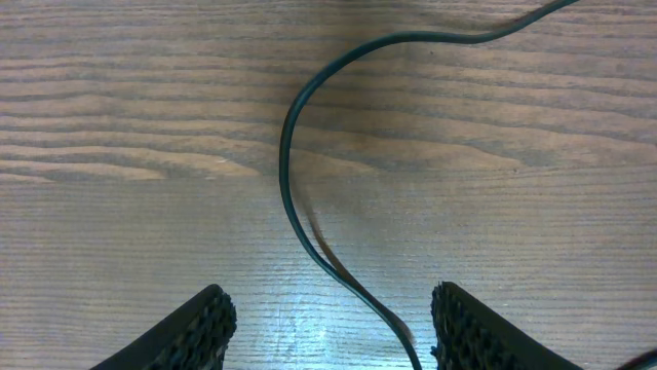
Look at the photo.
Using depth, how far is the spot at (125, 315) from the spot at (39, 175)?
11 centimetres
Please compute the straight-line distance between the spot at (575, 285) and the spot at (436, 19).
18 centimetres
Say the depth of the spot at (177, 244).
21 centimetres
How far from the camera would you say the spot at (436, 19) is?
20 centimetres
